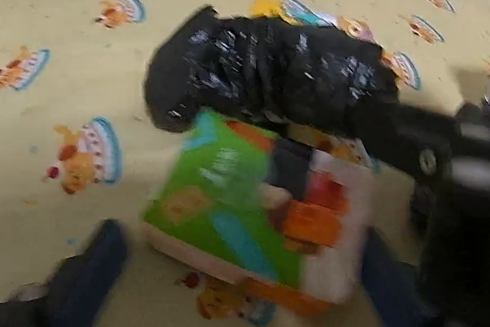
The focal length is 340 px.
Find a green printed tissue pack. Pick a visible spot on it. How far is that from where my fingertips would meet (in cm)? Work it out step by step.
Where the fingertips would meet: pixel (236, 223), depth ≈ 13.1 cm
Green printed tissue pack: pixel (262, 211), depth ≈ 9.7 cm
Ahead = object depth − fingertip depth = 9.7 − 13.1 = -3.4 cm
Right of the fingertips ≈ 0.8 cm
Down from the fingertips ≈ -1.3 cm
Distance = √(ahead² + right² + down²) = √((-3.4)² + 0.8² + (-1.3)²) = 3.7 cm
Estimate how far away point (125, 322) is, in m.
0.099
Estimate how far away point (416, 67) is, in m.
0.205
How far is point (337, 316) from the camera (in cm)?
10.8
